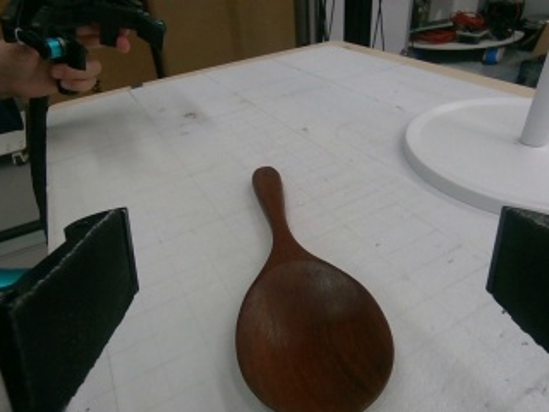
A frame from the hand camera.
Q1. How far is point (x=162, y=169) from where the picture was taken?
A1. 0.360 m

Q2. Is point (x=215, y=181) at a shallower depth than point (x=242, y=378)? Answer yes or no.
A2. No

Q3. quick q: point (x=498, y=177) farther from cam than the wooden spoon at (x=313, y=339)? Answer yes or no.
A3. Yes

